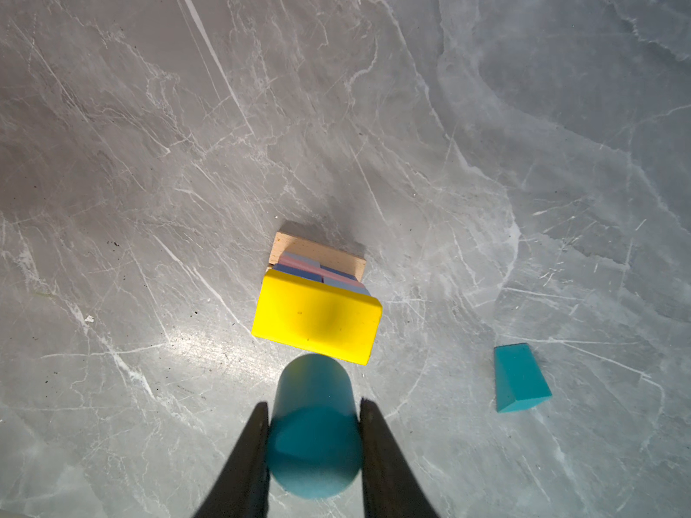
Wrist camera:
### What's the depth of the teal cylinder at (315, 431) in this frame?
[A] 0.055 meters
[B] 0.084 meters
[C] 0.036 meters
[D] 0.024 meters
B

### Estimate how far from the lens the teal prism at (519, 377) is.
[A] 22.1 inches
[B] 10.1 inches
B

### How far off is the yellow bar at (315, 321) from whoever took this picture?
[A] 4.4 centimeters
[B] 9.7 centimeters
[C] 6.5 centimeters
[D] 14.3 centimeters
D

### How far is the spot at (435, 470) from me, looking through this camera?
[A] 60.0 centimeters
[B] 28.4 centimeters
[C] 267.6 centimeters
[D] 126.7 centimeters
B

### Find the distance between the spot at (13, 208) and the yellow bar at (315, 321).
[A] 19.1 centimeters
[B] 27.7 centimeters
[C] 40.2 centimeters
B

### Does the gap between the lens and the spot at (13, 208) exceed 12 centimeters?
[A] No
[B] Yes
B

